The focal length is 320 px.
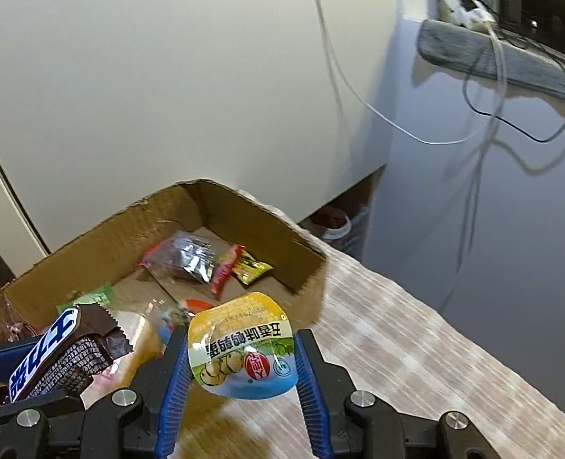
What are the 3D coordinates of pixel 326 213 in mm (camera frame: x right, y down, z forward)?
(98, -35, 711)

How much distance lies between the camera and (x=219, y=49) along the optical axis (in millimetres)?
293

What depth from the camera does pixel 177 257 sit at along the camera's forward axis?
0.260m

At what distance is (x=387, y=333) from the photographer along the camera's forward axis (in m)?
0.236

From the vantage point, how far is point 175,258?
0.261 meters

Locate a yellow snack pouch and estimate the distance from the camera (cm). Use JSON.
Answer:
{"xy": [244, 351], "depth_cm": 10.3}

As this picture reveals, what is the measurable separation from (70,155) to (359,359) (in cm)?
29.1

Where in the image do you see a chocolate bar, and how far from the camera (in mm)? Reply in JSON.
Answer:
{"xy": [58, 359], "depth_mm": 93}

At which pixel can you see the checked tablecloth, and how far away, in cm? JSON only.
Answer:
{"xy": [420, 370], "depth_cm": 20.9}

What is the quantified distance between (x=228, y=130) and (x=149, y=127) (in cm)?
9.9

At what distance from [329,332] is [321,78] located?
0.341 meters

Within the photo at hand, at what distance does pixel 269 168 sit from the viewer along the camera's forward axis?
43.5 cm

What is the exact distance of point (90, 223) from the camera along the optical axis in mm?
278

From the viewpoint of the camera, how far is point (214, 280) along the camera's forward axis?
0.260m

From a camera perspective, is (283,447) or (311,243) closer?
(283,447)

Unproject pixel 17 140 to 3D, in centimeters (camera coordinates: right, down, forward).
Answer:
(-20.9, -7.9, 19.0)

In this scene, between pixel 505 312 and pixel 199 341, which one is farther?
pixel 505 312

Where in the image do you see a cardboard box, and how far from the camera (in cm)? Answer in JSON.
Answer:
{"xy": [305, 259], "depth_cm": 23.3}

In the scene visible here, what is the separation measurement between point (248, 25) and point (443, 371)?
1.214ft

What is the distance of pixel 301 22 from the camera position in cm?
34.6

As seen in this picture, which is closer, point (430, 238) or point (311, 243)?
point (311, 243)
